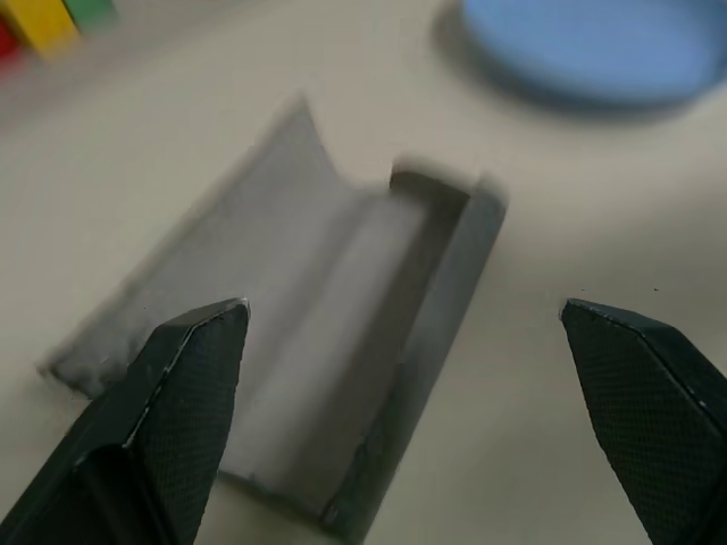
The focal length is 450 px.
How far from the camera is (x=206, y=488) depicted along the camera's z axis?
7.4 cm

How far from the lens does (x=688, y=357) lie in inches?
2.71

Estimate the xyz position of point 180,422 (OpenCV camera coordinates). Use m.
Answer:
(-0.027, 0.022, 0.066)

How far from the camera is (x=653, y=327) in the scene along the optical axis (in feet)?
0.25

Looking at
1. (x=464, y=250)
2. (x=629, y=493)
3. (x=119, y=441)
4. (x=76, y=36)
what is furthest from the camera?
(x=76, y=36)

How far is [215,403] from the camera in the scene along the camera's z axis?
81mm

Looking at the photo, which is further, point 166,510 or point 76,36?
point 76,36

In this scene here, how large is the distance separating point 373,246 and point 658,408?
0.16 meters

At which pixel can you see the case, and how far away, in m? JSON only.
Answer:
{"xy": [340, 375], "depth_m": 0.176}

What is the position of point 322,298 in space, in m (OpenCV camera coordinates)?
(-0.019, 0.010, 0.201)

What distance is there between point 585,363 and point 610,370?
11 millimetres

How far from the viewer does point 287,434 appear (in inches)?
6.33

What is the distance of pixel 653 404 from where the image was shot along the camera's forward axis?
0.07m

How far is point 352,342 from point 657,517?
0.419 feet

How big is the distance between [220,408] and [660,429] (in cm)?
7.3

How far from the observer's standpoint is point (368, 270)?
20.9cm

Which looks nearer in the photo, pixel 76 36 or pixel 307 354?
pixel 307 354

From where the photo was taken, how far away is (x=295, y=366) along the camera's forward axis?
18.0 centimetres
